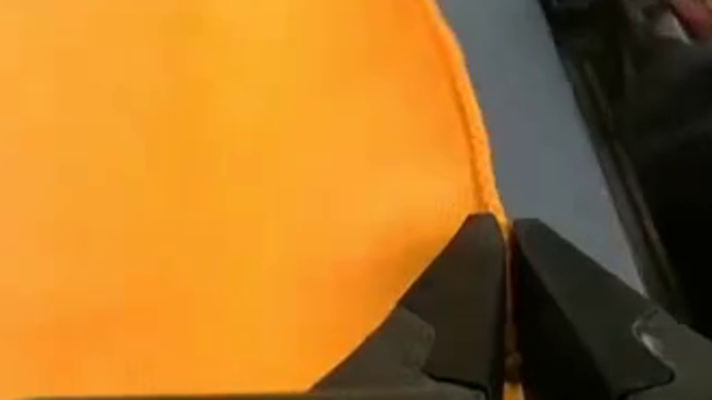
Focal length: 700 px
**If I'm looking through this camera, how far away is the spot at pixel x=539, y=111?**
That's 0.348 metres.

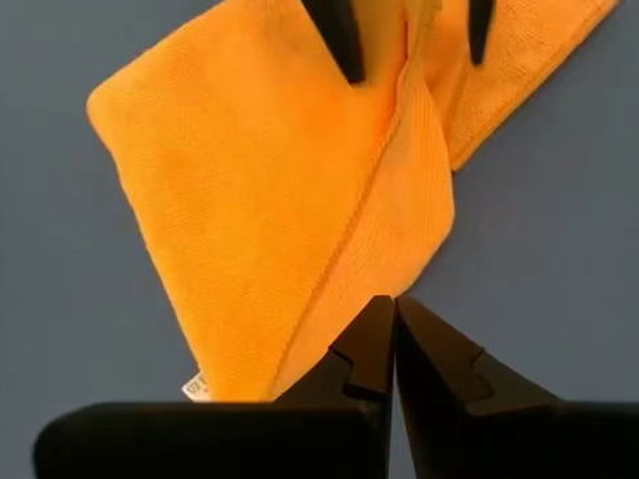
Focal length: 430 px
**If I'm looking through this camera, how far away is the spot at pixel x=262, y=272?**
That's 0.215 metres.

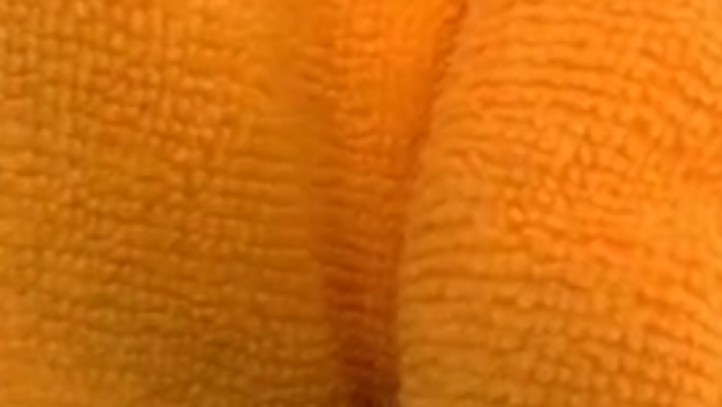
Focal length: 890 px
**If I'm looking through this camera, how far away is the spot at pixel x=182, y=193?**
That's 0.096 metres.

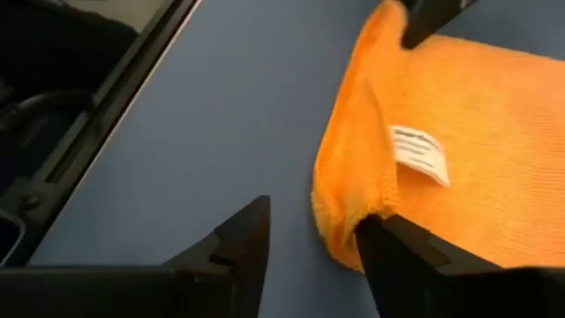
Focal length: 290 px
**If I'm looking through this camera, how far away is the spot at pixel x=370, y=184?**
That's 0.107 metres.

